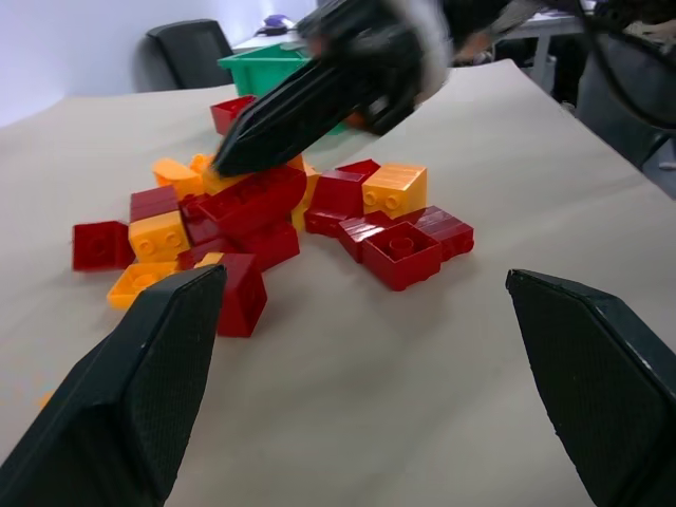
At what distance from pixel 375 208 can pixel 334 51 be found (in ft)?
0.362

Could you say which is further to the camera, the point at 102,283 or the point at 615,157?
the point at 615,157

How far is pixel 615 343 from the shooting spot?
6.6cm

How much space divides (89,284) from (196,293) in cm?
22.3

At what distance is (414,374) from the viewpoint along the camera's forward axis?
183 millimetres

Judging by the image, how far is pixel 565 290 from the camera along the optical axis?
8.0cm

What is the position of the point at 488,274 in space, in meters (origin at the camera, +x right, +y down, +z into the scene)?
(0.087, 0.011, 0.238)

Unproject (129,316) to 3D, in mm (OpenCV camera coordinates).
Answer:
(-35, 10, 70)

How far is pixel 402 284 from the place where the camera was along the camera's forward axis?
227mm

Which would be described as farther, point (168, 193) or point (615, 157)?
point (615, 157)

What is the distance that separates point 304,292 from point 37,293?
0.571 ft

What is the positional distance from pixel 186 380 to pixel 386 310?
155mm

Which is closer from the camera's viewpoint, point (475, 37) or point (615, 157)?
point (475, 37)

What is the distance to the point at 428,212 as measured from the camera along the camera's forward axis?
259mm

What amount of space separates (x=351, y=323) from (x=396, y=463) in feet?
0.256

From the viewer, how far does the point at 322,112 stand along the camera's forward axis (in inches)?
7.91

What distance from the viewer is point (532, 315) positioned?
0.092 metres

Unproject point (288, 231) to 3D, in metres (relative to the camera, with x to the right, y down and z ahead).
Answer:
(-0.028, -0.014, 0.247)

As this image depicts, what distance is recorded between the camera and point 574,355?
7.5 cm

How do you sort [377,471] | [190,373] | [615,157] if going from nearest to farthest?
[190,373] → [377,471] → [615,157]

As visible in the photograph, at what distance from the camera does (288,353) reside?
202 mm

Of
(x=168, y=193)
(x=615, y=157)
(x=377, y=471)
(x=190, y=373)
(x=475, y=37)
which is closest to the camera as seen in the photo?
(x=190, y=373)

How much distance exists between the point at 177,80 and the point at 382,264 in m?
0.976
